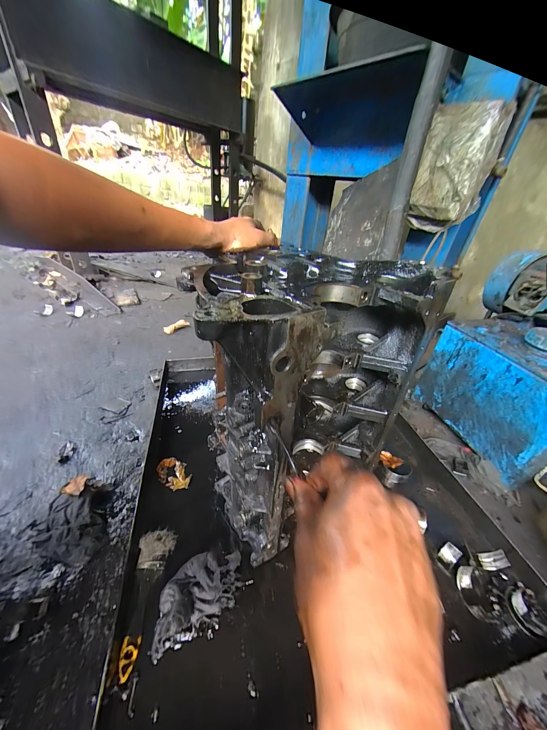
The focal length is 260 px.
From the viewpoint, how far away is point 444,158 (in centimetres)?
75.3

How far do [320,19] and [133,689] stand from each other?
1.754m

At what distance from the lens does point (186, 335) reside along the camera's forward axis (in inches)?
46.26

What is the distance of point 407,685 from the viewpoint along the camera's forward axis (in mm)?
97

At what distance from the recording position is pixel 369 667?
99 millimetres

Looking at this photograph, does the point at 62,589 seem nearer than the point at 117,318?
Yes

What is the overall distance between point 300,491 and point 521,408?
65.8cm

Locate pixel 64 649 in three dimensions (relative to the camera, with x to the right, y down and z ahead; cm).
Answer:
(-29.2, 39.7, 36.7)

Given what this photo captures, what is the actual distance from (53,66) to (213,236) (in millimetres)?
1702

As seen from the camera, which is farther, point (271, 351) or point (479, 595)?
point (479, 595)

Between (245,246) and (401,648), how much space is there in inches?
17.21

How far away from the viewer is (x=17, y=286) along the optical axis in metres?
1.532

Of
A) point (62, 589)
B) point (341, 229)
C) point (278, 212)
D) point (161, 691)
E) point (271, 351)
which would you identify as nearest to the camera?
point (271, 351)

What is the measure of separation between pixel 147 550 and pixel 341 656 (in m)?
0.467

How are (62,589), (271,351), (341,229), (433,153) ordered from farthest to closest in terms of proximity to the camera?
(341,229), (433,153), (62,589), (271,351)

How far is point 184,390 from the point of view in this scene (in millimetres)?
859

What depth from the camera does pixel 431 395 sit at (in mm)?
826

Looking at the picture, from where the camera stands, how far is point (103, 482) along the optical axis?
57.4 cm

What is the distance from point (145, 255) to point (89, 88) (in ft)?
3.541

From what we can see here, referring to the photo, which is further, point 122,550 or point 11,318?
point 11,318

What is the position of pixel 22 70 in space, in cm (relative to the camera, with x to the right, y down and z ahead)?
(-114.0, -133.9, 119.5)

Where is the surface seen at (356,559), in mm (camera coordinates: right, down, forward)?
(39, 92, 124)

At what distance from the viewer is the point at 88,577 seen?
437 mm
